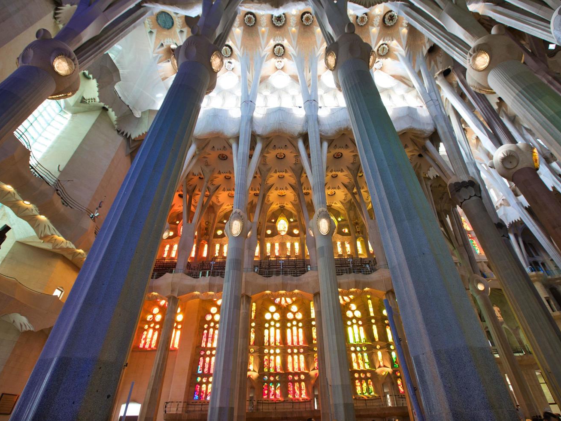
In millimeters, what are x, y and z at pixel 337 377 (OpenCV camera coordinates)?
(1872, 5435, 9816)

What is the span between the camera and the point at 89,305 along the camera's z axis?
3.12 meters

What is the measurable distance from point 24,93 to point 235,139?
11269mm

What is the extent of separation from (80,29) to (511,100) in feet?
31.3

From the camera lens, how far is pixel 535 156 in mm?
9876

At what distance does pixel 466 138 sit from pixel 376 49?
7.36 meters

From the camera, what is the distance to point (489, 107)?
13199mm

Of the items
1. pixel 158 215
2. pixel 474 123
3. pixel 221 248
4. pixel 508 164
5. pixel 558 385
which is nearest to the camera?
pixel 158 215

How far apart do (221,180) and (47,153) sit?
31.3 ft

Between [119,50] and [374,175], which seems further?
[119,50]

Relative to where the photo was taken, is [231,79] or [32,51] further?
[231,79]

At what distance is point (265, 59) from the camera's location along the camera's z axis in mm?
18009

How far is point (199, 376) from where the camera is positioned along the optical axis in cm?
1788

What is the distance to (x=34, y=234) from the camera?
12.3 metres

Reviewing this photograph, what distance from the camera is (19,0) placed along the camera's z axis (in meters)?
9.87

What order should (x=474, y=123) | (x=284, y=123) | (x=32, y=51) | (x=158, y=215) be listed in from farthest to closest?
(x=284, y=123), (x=474, y=123), (x=32, y=51), (x=158, y=215)

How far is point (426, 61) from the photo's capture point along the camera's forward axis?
16.8 m

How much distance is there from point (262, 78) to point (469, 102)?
12.2 meters

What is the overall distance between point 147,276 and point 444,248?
3489 millimetres

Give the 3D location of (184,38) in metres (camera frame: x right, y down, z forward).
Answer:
(-5.08, -9.18, 16.45)

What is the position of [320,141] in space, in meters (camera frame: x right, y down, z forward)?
(2.22, -3.80, 16.67)

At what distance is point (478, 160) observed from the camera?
20032 mm

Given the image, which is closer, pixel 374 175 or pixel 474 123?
pixel 374 175
